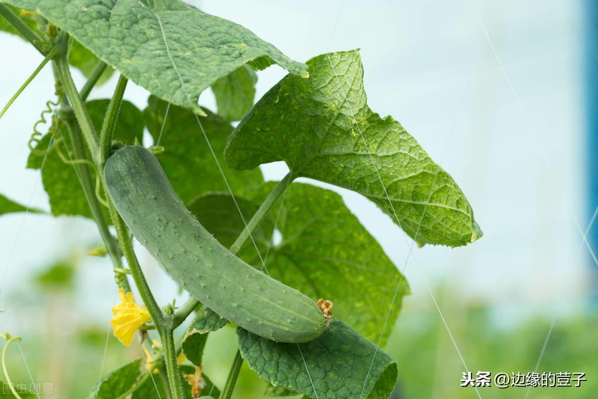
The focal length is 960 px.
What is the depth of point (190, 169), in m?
0.817
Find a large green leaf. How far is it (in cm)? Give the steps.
Position in the image: (344, 155)
Opposite edges: (265, 96), (480, 230)
Size in the image = √((480 - 265)² + (230 - 96)²) = 253 px
Actual size ≈ 15.5 cm
Distance from the camera = focal length × actual size / size in the image = 960 × 15.5 / 253 = 58.8 cm
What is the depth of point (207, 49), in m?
0.505
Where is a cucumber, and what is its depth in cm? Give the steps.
Position in the image: (204, 255)
Opposite edges: (106, 165), (305, 341)
Size in the image = √((305 - 106)² + (341 - 165)²) = 266 px
Actual size ≈ 15.2 cm
Distance from the camera = focal length × actual size / size in the image = 960 × 15.2 / 266 = 54.9 cm
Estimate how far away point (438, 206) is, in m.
0.580
